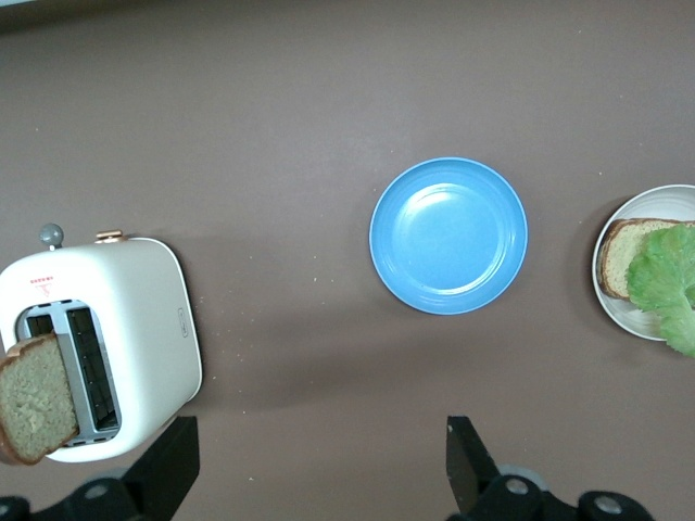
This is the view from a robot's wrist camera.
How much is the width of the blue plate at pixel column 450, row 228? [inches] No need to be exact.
8 inches

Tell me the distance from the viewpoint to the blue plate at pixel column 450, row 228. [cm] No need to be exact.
54 centimetres

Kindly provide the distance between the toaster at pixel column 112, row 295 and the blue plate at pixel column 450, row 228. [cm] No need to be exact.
39 centimetres

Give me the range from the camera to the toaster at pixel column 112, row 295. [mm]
412 millimetres

